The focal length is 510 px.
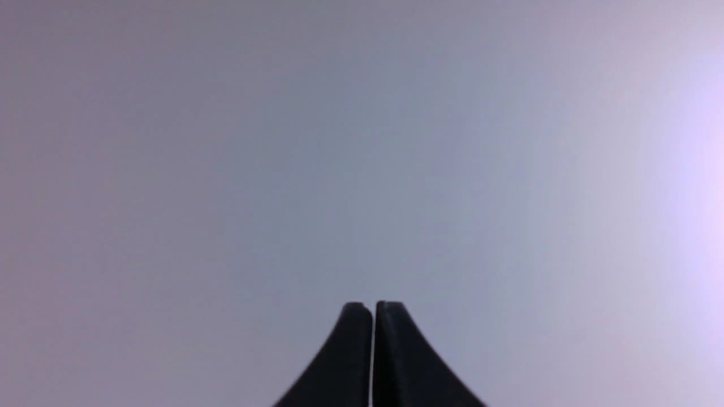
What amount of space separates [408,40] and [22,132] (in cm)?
31.9

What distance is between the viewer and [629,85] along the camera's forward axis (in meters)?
0.456

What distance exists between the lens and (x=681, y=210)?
46.1cm

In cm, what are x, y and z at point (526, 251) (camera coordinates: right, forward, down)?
(14.1, 44.5, 3.7)

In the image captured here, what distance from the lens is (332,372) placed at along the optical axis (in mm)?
83

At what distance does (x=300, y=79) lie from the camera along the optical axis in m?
0.427

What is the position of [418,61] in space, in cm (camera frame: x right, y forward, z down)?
(4.6, 43.8, -12.7)

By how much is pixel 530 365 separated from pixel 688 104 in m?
0.274

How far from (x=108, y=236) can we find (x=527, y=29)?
15.39 inches

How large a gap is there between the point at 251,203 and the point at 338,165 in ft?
0.257

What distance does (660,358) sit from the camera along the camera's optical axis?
1.501ft

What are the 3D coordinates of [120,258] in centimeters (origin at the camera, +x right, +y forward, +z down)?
(-19.4, 40.7, 3.8)

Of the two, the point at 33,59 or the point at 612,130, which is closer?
the point at 33,59

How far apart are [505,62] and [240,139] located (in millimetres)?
238

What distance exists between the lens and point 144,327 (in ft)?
1.332

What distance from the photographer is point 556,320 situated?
44.7 cm

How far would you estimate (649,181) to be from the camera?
0.458 m

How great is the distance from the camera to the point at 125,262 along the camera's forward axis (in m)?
0.407

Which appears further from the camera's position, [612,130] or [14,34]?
[612,130]

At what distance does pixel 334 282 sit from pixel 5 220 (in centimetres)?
26.1
